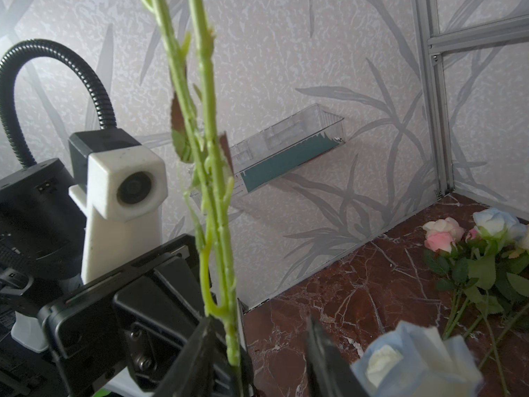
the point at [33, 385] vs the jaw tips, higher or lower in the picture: lower
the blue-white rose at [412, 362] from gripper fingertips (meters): 0.08
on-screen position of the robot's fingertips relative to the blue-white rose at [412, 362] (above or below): above
